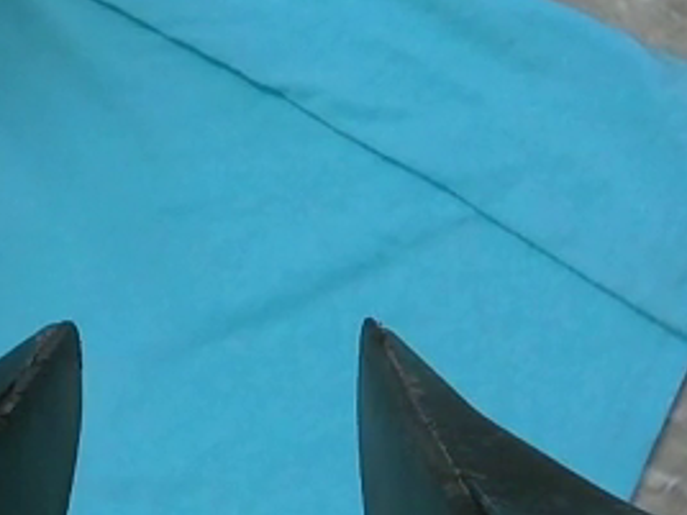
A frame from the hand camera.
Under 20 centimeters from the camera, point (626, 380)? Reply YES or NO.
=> NO
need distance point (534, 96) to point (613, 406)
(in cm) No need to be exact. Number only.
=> 12
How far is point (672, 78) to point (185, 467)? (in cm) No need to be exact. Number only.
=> 23
